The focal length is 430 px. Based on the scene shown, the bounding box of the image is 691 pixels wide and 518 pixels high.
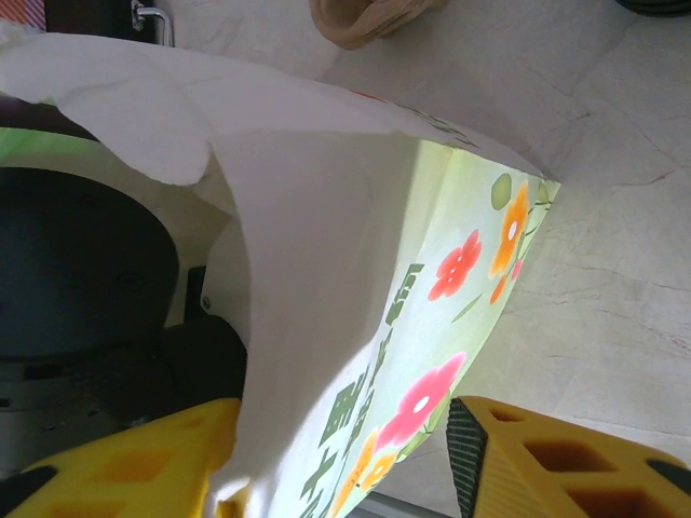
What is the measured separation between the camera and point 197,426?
7.6cm

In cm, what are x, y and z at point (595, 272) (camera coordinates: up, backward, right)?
(-0.7, -25.3, 15.3)

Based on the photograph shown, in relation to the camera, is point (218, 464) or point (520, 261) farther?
point (520, 261)

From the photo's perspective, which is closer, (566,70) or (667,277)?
(667,277)

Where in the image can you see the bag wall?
[356, 282]

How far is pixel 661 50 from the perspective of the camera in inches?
8.93

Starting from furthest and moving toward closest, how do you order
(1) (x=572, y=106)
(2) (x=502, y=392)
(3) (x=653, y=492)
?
1. (2) (x=502, y=392)
2. (1) (x=572, y=106)
3. (3) (x=653, y=492)

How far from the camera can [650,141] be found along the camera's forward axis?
0.232 m

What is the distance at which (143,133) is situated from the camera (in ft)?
0.264

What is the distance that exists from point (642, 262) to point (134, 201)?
259mm

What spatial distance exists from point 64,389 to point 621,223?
27.4 centimetres

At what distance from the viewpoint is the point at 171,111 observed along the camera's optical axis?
0.085m

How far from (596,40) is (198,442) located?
0.293 metres

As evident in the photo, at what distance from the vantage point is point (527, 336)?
0.922ft

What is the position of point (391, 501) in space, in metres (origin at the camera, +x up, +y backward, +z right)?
(-0.207, -0.361, 0.044)

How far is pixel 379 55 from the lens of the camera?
0.337 meters

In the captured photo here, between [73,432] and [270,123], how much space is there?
0.269 feet

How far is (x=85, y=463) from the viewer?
0.211 ft
